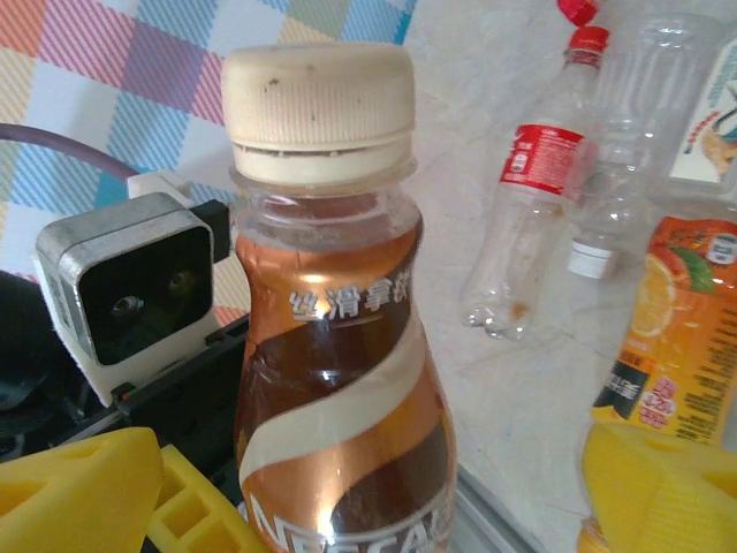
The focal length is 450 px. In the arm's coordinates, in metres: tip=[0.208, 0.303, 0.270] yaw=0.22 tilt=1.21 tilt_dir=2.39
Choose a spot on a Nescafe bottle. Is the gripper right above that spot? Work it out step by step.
Nescafe bottle: at (340, 380)
Going straight down, the gripper lands at: (370, 448)
Error right in the picture: about 0.005 m, ignoring height (the point only appears left of the landing spot because of the viewpoint)
Error up in the picture: about 0.012 m
Picture right, in the arm's axes = (cos(yaw), sin(yaw)) = (cos(0.22), sin(0.22)) = (0.976, 0.218)
Picture up, in the arm's axes = (-sin(yaw), cos(yaw)) = (-0.218, 0.976)
Move = error right * picture right + error up * picture up = 0.005 * (0.976, 0.218) + 0.012 * (-0.218, 0.976) = (0.002, 0.013) m
New position = tip + move = (0.208, 0.303) + (0.002, 0.013) = (0.210, 0.316) m
Length of the move = sqrt(0.002^2 + 0.013^2) = 0.013 m
Lined up (within 0.02 m)? 0.013 < 0.02, so yes
